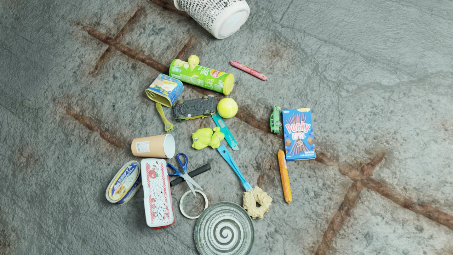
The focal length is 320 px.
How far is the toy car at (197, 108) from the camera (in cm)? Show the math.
Edge pixels: (172, 112), (216, 104)
True span across the line of sight ≈ 14.7 cm
Span in pixels = sqrt((216 - 172)^2 + (112 - 104)^2) = 45 px
Distance = focal length * true span / span in pixels = 320 * 14.7 / 45 = 104.5 cm
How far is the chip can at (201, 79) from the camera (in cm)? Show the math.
Edge pixels: (169, 67), (233, 85)
True span across the line of sight ≈ 22.2 cm
Span in pixels = sqrt((233 - 169)^2 + (85 - 67)^2) = 66 px
Distance = focal length * true span / span in pixels = 320 * 22.2 / 66 = 107.6 cm
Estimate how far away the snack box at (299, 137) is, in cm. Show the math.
Edge pixels: (296, 108), (301, 160)
True span across the line of sight ≈ 15.4 cm
Span in pixels = sqrt((301 - 296)^2 + (160 - 108)^2) = 52 px
Distance = focal length * true span / span in pixels = 320 * 15.4 / 52 = 94.8 cm
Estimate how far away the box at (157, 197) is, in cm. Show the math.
Edge pixels: (152, 158), (161, 228)
True span across the line of sight ≈ 20.7 cm
Span in pixels = sqrt((161 - 152)^2 + (228 - 158)^2) = 71 px
Distance = focal length * true span / span in pixels = 320 * 20.7 / 71 = 93.3 cm
